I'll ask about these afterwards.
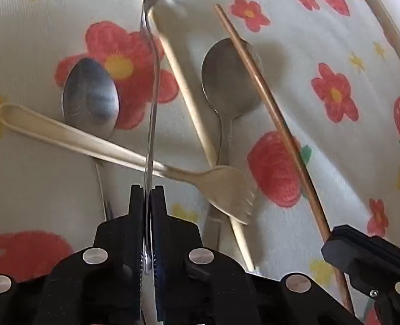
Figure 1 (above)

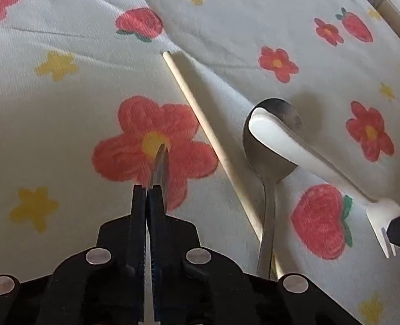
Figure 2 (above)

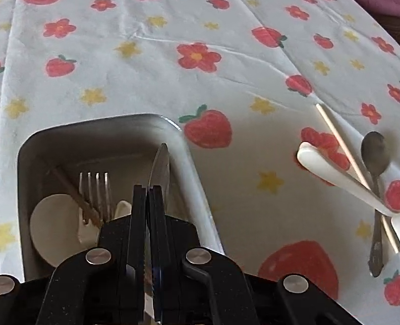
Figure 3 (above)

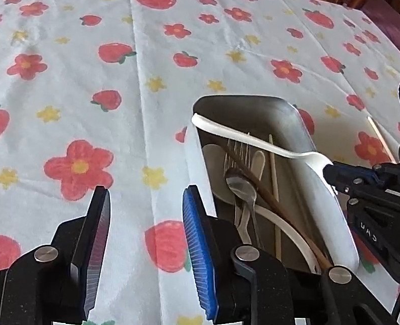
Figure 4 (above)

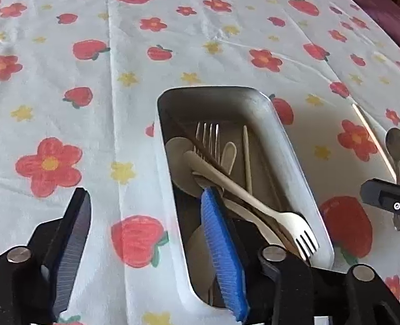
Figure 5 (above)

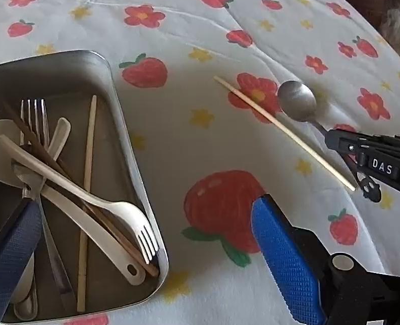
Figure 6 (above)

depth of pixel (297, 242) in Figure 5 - 0.271 m
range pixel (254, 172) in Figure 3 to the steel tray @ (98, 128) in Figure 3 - 0.147 m
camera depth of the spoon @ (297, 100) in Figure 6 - 0.338 m
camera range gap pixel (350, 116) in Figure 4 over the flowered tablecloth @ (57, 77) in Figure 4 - 0.080 m
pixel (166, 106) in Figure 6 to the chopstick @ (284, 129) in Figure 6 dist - 0.124 m
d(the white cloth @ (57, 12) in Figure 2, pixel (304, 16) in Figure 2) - 0.230 m
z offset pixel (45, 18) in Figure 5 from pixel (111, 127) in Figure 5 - 0.096 m
